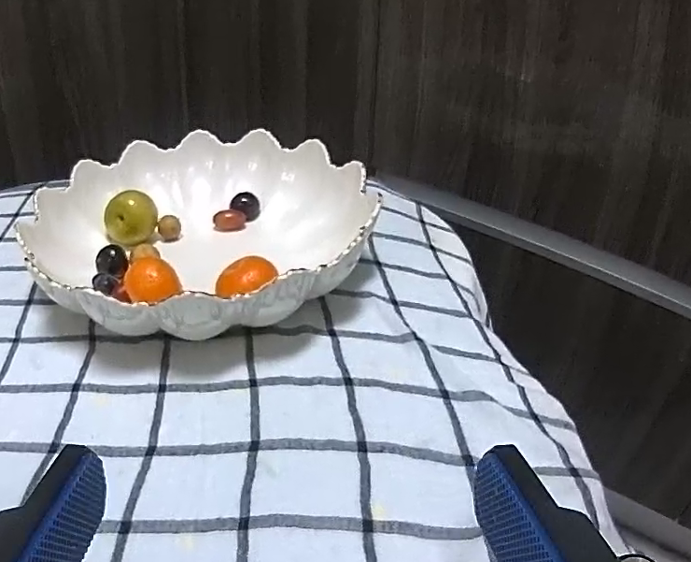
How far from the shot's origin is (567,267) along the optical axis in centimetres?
65.7

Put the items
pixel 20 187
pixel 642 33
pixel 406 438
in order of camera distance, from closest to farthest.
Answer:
pixel 406 438 < pixel 642 33 < pixel 20 187

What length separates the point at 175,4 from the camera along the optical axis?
0.841 meters

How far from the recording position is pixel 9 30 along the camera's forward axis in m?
0.629

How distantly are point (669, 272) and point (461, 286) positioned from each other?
0.982ft

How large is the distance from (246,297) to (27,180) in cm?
59.6

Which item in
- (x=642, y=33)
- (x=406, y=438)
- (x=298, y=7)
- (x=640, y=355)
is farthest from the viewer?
(x=298, y=7)

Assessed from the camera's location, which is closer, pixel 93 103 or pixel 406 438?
pixel 406 438

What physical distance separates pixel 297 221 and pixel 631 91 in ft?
1.219

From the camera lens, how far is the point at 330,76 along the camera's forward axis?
2.451ft

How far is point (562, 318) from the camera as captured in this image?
2.268 feet

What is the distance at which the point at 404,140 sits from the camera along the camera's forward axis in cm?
72.6

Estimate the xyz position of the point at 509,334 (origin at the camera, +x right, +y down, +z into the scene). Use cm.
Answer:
(22.1, 7.0, 75.1)

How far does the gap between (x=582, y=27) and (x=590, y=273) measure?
0.281 m

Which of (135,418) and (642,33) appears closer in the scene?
(135,418)

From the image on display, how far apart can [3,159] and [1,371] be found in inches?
19.29

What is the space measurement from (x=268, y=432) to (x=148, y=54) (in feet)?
2.420

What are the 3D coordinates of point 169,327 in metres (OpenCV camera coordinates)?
(-0.110, 0.029, 0.348)

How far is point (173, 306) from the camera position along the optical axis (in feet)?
1.059

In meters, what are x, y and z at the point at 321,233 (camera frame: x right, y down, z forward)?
(-0.020, -0.040, 0.489)

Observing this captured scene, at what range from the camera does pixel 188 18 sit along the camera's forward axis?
0.852m

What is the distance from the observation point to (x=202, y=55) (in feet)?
2.860

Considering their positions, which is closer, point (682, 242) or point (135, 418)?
point (135, 418)
